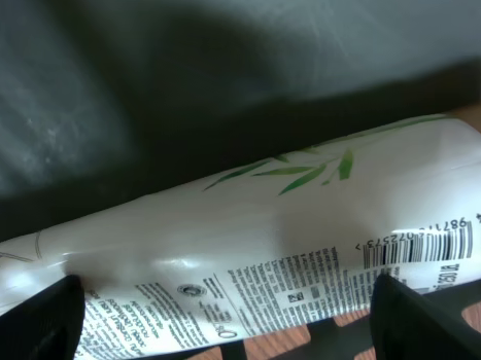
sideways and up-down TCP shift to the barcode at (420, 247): 2.1 inches right, 0.7 inches up
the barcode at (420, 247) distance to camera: 3.5 inches
